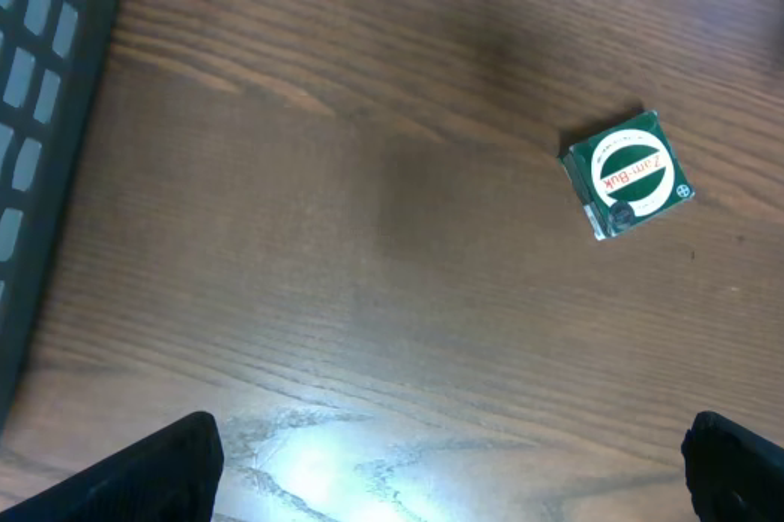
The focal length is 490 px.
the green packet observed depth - 31 cm
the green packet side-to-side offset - Right: 11 cm
